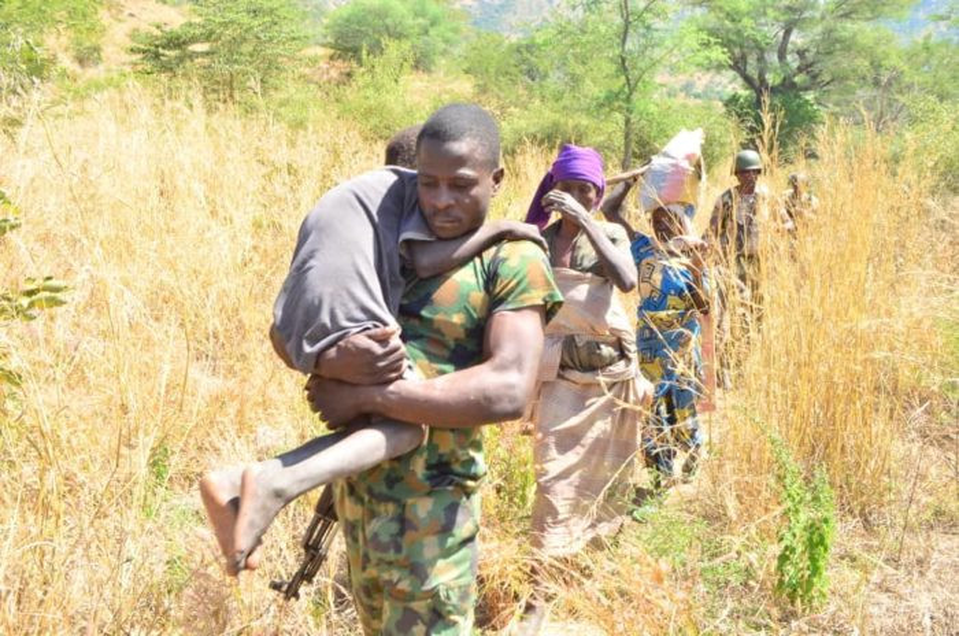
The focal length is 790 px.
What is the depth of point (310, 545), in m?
1.666
